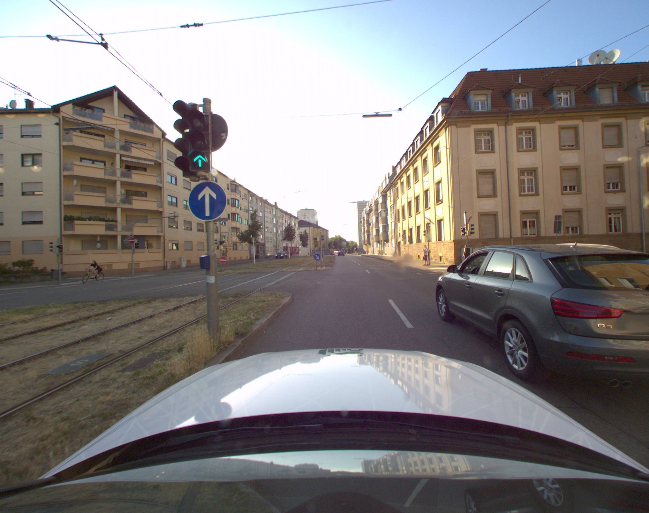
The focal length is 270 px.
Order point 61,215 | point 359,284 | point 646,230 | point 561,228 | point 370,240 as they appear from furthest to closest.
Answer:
point 370,240 → point 61,215 → point 646,230 → point 561,228 → point 359,284

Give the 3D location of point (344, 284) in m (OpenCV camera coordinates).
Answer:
(0.88, 1.18, 11.65)

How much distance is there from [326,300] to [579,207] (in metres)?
24.0

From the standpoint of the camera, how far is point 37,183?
27.5m

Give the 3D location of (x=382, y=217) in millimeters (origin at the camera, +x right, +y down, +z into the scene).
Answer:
(10905, -7192, 49744)

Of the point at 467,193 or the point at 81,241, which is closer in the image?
the point at 467,193

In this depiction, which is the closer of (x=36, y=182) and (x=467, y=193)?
(x=467, y=193)

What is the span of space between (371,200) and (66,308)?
223ft

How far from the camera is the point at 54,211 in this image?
89.9 feet

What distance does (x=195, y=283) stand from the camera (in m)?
14.1

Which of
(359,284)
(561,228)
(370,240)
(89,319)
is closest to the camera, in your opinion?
(89,319)

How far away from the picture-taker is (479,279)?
161 inches

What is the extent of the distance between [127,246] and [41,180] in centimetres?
955

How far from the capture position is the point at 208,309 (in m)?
7.44

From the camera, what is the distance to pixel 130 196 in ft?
96.5

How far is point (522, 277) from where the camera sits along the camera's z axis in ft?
10.6

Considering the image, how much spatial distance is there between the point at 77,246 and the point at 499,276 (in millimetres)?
36525

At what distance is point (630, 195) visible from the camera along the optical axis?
2008cm

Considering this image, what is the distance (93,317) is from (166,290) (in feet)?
16.4

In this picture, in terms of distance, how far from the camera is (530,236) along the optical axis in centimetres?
2097

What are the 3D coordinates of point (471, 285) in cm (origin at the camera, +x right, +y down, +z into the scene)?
(230, 45, 416)

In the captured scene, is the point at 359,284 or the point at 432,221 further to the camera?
the point at 432,221

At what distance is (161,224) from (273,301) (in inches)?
1185
